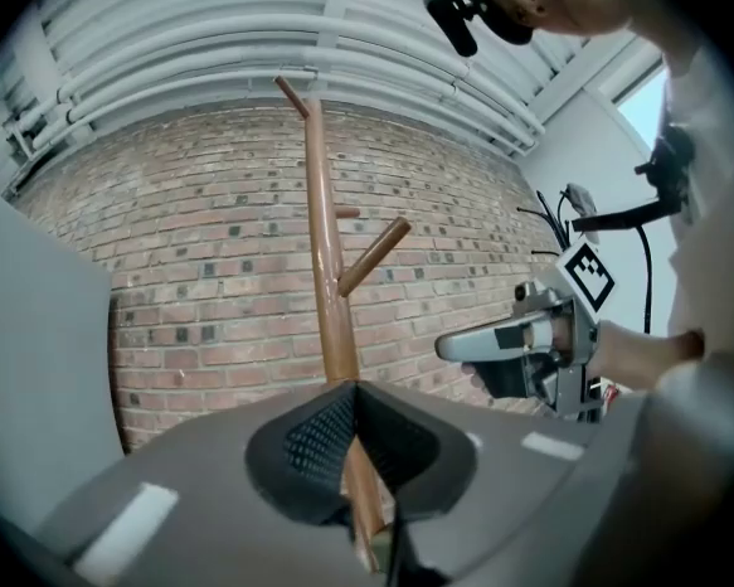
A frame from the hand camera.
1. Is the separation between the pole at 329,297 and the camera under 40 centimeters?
yes
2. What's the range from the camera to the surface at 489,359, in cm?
~14.0 centimeters
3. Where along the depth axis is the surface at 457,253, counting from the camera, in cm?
~72.4 centimeters
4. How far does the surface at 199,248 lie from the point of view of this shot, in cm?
~43.2 centimeters
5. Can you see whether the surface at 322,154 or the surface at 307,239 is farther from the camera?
the surface at 307,239
